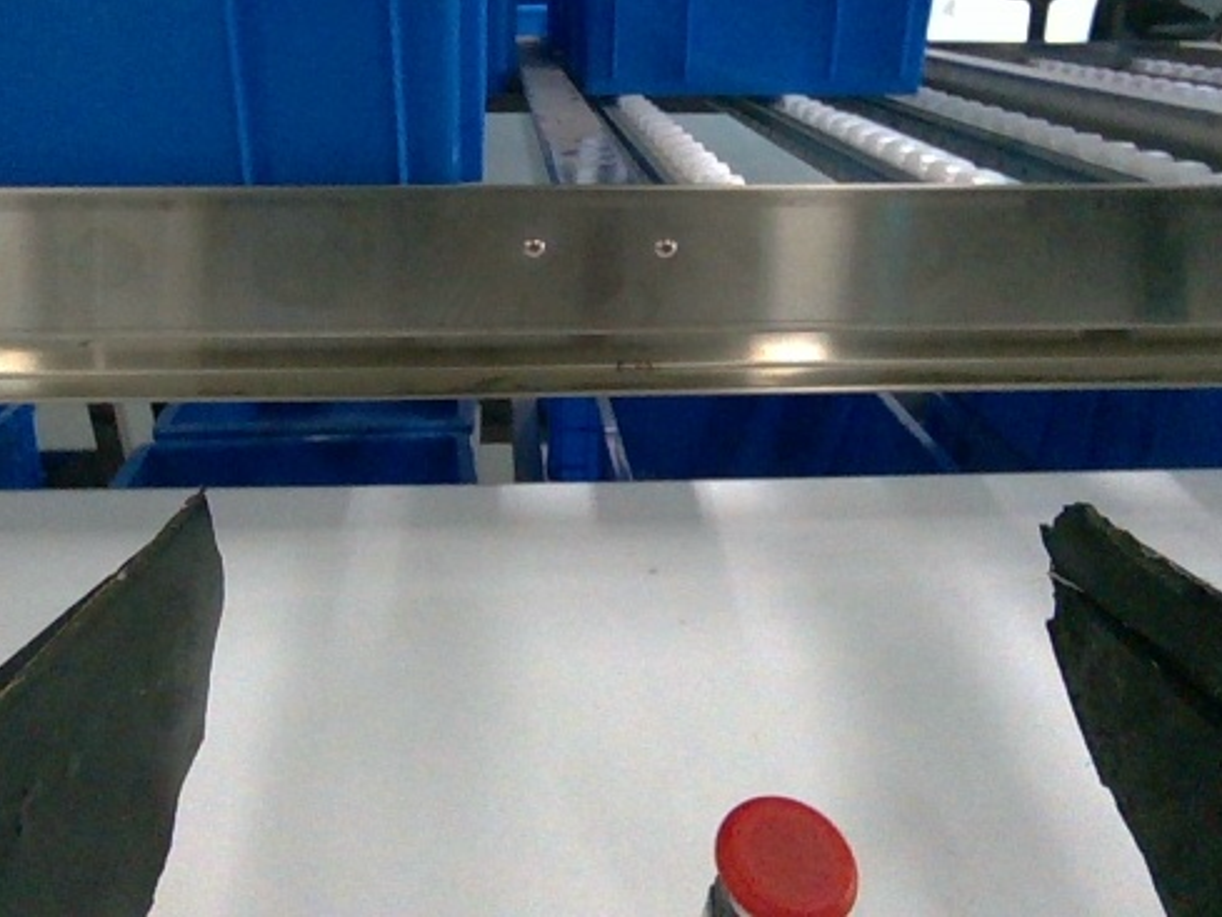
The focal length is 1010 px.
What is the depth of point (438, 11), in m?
0.399
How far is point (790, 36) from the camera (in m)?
0.897
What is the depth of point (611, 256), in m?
0.425
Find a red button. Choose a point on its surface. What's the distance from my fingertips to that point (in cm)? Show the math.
Where the fingertips would meet: pixel (625, 563), depth ≈ 10.0 cm
Red button: pixel (785, 865), depth ≈ 26.2 cm
Forward = object depth - fingertip depth = 26.2 - 10.0 = 16.2 cm
Right of the fingertips ≈ 5.6 cm
Down from the fingertips ≈ 11.7 cm
Straight-line distance = sqrt(forward^2 + right^2 + down^2) = sqrt(16.2^2 + 5.6^2 + 11.7^2) = 20.8 cm
